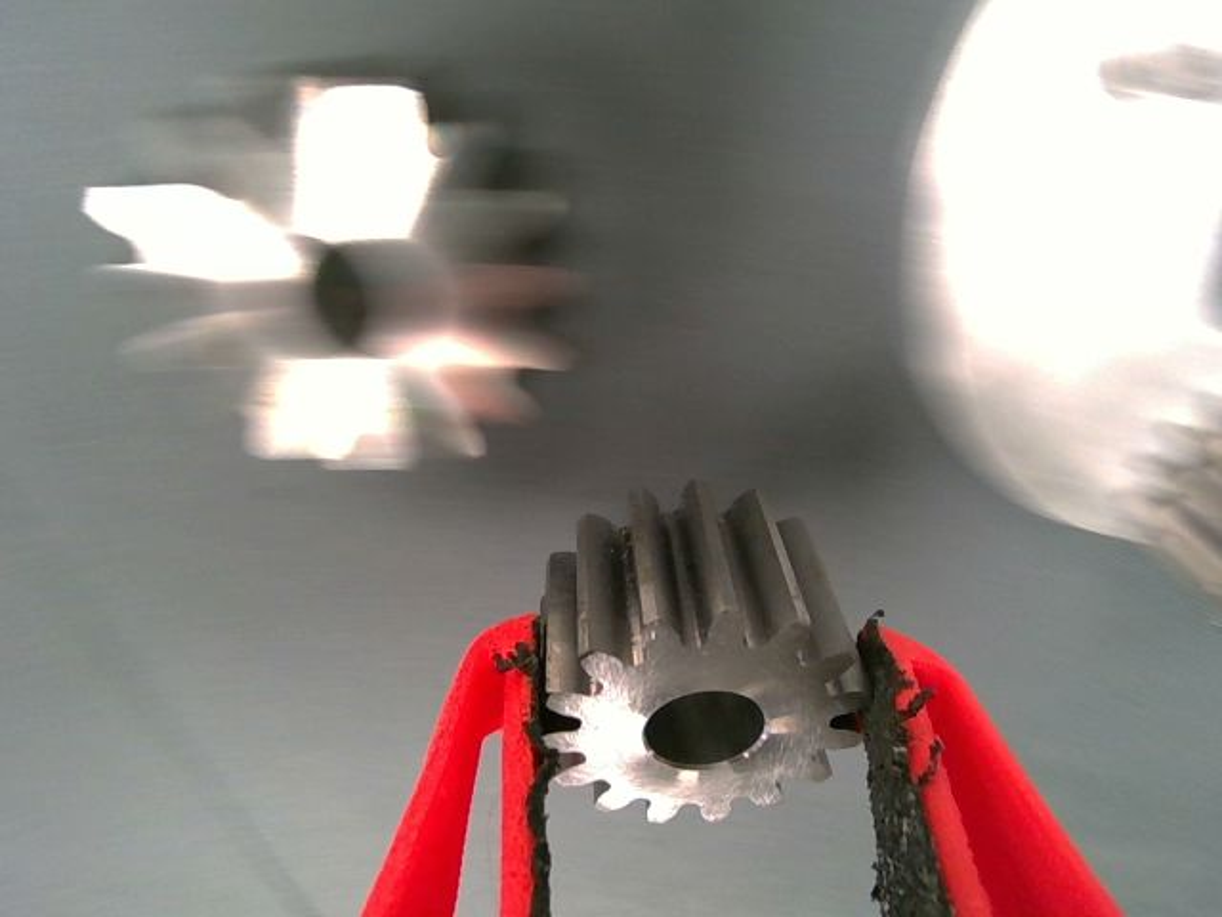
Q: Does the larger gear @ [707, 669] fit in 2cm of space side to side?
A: No.
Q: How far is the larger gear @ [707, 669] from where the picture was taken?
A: 8cm, roughly.
